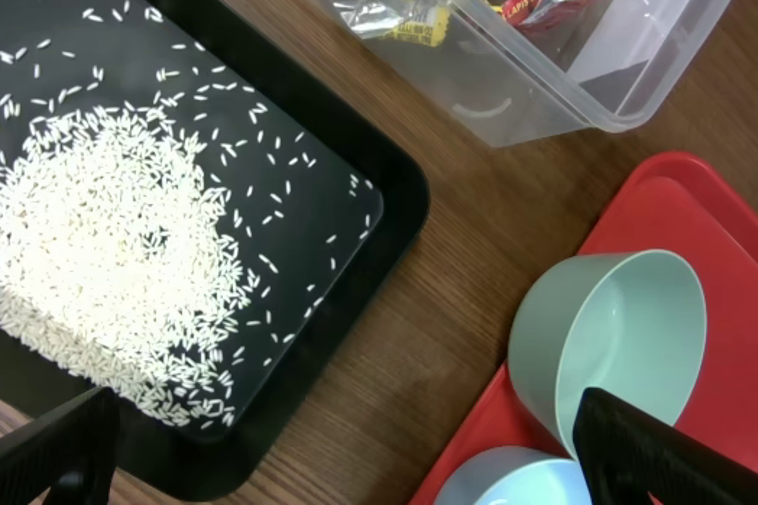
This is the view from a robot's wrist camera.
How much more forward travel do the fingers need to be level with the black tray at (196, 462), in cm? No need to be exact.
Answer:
9 centimetres
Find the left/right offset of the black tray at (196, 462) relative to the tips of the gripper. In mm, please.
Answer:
75 millimetres to the left
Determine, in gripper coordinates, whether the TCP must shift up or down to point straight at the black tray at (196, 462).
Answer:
down
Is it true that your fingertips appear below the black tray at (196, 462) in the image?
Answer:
no
